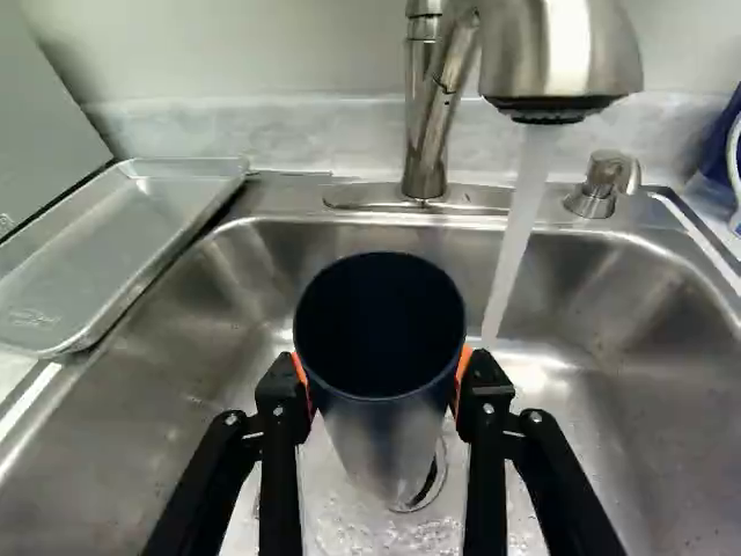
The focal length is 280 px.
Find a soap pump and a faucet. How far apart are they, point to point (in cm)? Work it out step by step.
Soap pump: pixel (600, 187), depth ≈ 29.2 cm
Faucet: pixel (562, 52), depth ≈ 7.9 cm
Offset across the image ≈ 18.5 cm
Depth offset = 29.2 - 7.9 = 21.3 cm
Straight-line distance = sqrt(offset across the image^2 + depth offset^2) = sqrt(18.5^2 + 21.3^2) = 28.2 cm
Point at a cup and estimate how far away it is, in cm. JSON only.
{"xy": [394, 423], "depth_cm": 10.4}
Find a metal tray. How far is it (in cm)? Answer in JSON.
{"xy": [110, 249], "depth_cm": 33.8}
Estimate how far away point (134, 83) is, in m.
0.40
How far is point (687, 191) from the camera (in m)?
0.34
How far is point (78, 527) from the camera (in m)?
0.20
